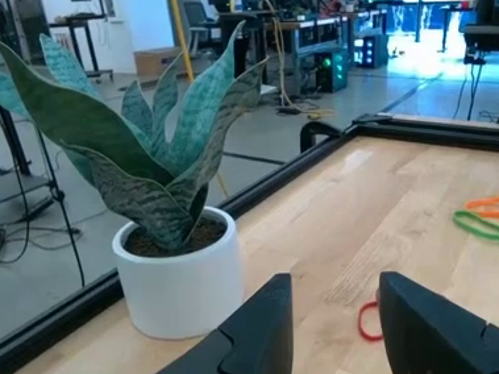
Estimate the straight-line distance from the gripper tips to the potted plant at x=165, y=220. Report lengths in m.
Answer:
0.218
